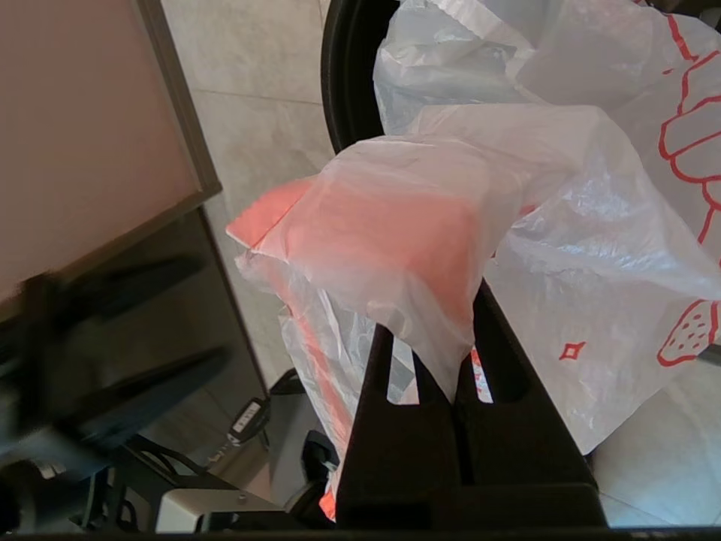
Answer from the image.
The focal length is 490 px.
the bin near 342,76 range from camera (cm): 32
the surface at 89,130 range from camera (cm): 76
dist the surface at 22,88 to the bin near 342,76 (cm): 57
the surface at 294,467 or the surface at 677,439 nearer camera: surface at 677,439
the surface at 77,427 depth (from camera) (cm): 23
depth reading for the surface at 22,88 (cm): 67
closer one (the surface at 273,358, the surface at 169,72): surface at 169,72
